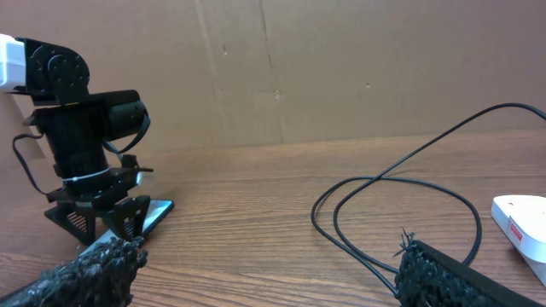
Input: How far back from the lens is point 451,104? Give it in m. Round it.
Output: Maybe 0.53 m.
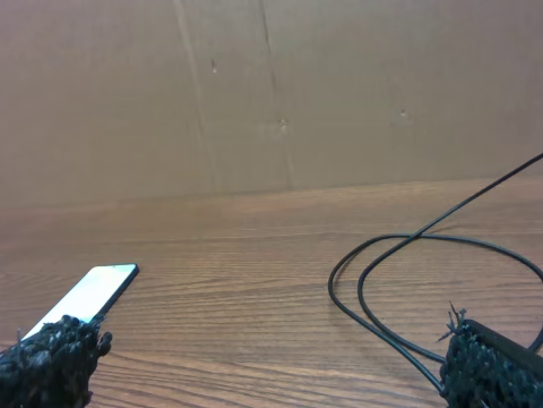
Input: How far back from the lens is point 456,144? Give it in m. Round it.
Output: Maybe 0.55 m.
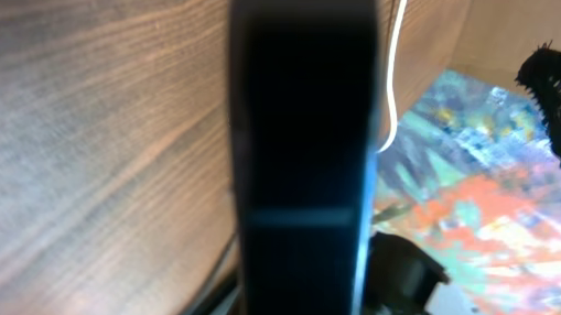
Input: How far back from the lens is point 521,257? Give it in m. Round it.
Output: Maybe 0.95 m.
